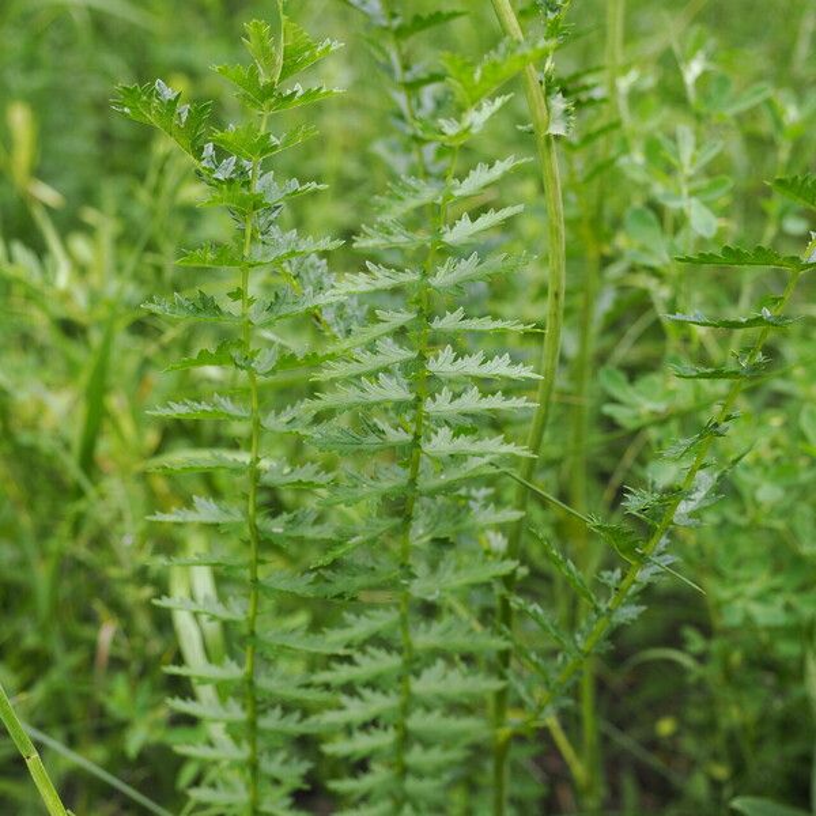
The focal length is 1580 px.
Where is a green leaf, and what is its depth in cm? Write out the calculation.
Pixel: (744, 259)
Endpoints: (675, 259), (805, 264)
Apparent size = √((805 − 675)² + (264 − 259)²) = 130 px
Actual size ≈ 3.1 cm
Depth = focal length × actual size ÷ apparent size = 1580 × 3.1 ÷ 130 = 37.7 cm
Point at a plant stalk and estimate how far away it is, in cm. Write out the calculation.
Pixel: (661, 524)
Endpoints: (543, 724), (800, 271)
Apparent size = √((800 − 543)² + (724 − 271)²) = 521 px
Actual size ≈ 13.6 cm
Depth = focal length × actual size ÷ apparent size = 1580 × 13.6 ÷ 521 = 41.2 cm
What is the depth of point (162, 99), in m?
0.360
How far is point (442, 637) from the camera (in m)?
0.441
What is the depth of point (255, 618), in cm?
44.2
